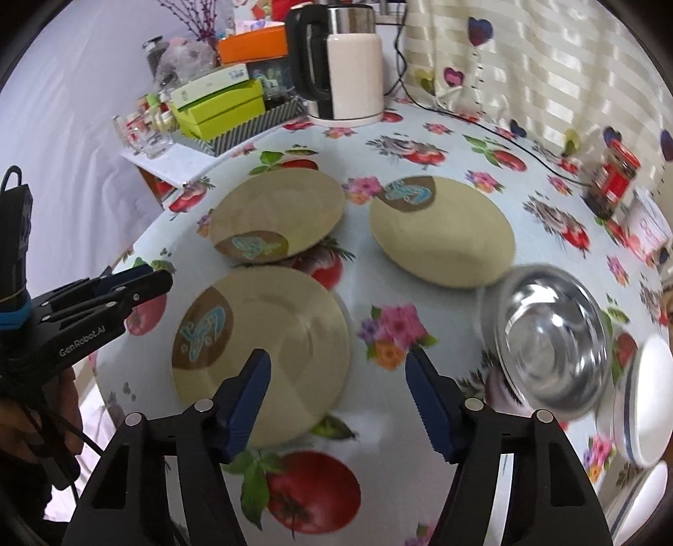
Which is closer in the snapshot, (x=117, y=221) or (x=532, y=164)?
(x=532, y=164)

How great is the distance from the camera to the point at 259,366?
0.102 meters

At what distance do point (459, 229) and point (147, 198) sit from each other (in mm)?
1141

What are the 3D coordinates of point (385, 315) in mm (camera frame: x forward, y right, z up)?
(201, 39, -23)

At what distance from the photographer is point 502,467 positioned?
0.124m

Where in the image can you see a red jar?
[614,181]

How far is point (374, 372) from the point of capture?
0.178m

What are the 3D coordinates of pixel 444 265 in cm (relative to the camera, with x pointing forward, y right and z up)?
(21.4, 9.6, 1.8)

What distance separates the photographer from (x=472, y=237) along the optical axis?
0.227 metres

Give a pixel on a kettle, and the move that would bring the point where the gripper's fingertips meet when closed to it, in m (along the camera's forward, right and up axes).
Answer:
(341,63), offset (0.164, 0.008, 0.384)

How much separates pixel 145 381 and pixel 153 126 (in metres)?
0.638

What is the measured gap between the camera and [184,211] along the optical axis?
31.1cm

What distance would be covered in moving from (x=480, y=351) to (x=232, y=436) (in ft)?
0.595

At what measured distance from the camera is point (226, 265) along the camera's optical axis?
0.246 meters

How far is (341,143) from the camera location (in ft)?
1.172

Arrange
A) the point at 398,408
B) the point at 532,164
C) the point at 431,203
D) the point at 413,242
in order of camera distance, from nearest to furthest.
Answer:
1. the point at 398,408
2. the point at 413,242
3. the point at 431,203
4. the point at 532,164

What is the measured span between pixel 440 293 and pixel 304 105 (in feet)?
1.635

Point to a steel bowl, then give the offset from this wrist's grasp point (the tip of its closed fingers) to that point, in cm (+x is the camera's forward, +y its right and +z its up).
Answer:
(551, 345), offset (3.6, 19.0, -1.6)

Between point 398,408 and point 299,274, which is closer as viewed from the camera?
point 398,408

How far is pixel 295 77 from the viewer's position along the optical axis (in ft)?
0.922
